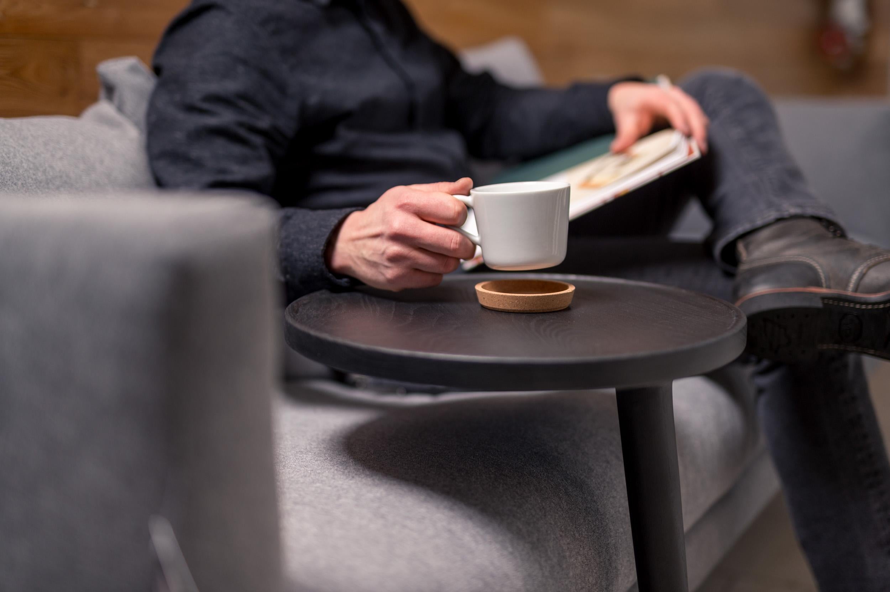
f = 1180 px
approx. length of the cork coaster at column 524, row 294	94 mm
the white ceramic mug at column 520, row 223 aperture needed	84 mm
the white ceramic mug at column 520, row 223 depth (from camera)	1109 mm
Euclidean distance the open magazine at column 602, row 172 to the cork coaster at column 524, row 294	363 mm
